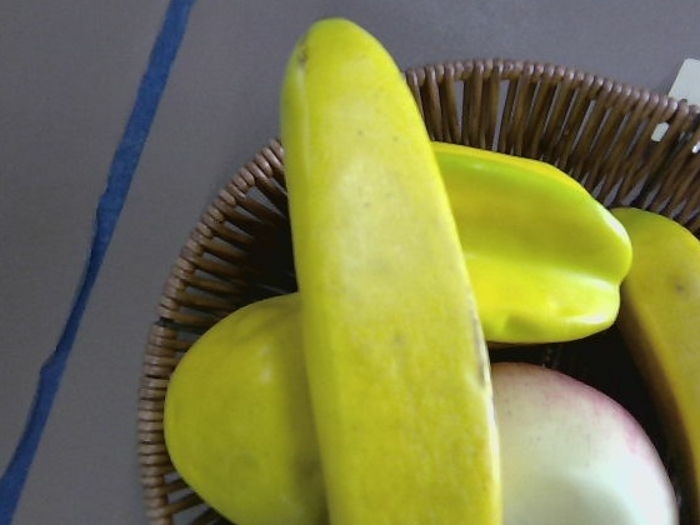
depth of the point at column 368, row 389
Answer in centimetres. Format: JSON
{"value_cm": 10.8}
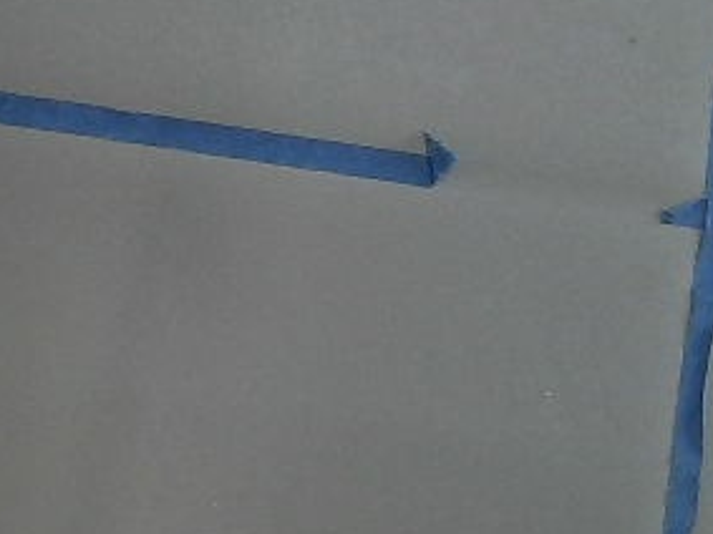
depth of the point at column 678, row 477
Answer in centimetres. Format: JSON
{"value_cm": 38.0}
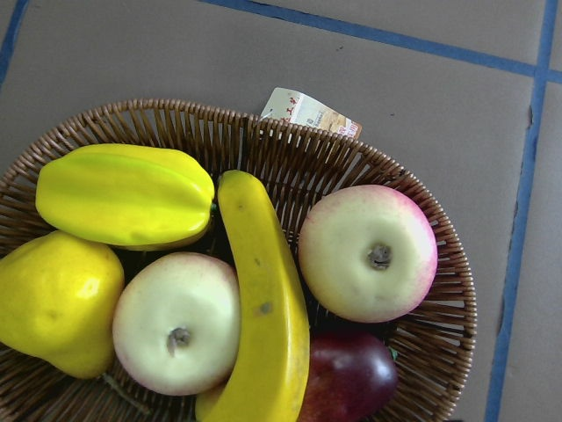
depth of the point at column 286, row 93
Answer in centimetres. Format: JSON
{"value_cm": 30.2}
